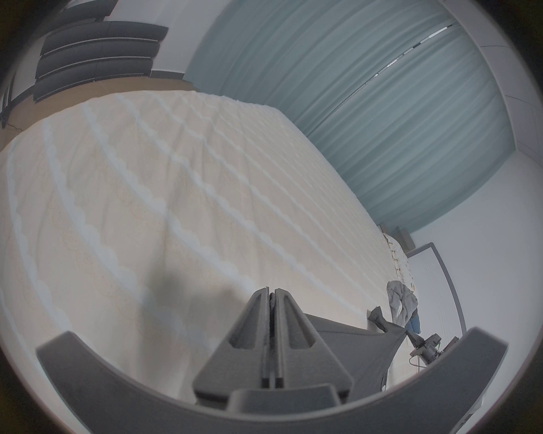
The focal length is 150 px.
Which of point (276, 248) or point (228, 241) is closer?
point (228, 241)

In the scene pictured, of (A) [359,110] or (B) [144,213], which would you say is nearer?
(B) [144,213]

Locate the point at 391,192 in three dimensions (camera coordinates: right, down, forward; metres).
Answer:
(1.258, -0.254, 1.250)

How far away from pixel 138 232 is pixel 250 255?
136 millimetres

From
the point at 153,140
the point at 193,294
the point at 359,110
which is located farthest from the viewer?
the point at 359,110

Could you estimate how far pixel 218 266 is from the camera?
159 mm

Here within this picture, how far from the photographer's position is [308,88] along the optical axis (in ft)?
3.292

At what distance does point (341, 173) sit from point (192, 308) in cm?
153.4

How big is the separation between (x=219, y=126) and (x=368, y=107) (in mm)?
1335

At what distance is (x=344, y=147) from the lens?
1191 mm

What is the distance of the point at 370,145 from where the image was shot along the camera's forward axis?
3.567 feet

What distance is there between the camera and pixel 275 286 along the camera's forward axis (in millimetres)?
194

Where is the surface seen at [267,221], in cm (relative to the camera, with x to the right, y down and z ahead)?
(-0.5, 0.8, 25.1)

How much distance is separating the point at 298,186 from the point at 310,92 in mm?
1211

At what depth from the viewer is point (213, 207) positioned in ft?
0.637

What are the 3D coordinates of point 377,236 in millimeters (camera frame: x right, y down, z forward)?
(810, 143, 960)

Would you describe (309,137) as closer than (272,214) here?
No

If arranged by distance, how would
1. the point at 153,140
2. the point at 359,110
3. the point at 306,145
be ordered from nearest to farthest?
1. the point at 153,140
2. the point at 306,145
3. the point at 359,110

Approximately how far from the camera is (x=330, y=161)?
131.3 centimetres

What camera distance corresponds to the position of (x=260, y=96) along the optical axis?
1.176m

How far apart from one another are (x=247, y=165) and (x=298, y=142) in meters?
0.540

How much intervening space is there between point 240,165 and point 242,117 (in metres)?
0.274

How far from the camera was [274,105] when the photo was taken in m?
1.191
